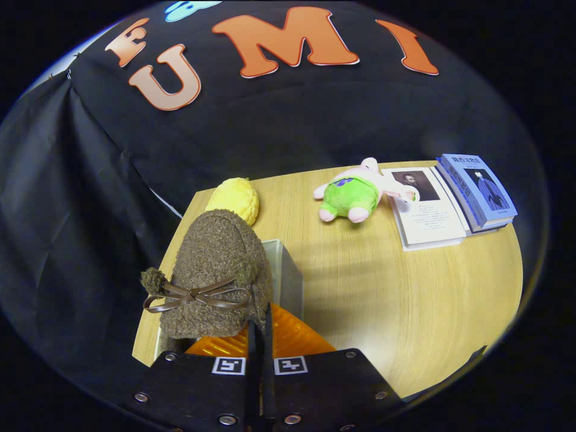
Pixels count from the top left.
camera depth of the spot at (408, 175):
18.8 in
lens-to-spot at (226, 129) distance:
24.7 in
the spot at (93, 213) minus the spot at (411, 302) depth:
9.3 in
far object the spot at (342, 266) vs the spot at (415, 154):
the spot at (415, 154)
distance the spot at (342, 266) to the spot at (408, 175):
13.8 in
